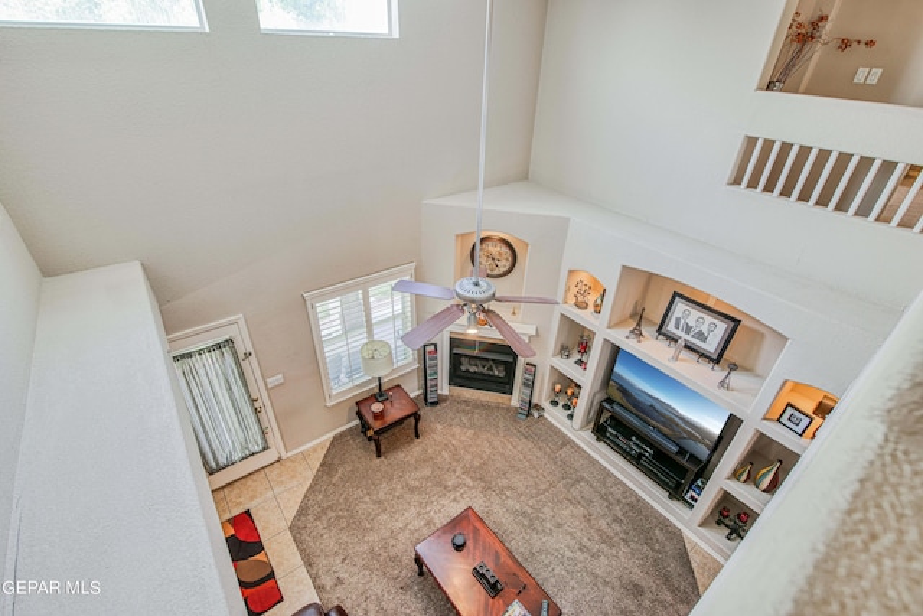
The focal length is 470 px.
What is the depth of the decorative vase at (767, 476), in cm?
438.7
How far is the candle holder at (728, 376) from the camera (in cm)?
440.2
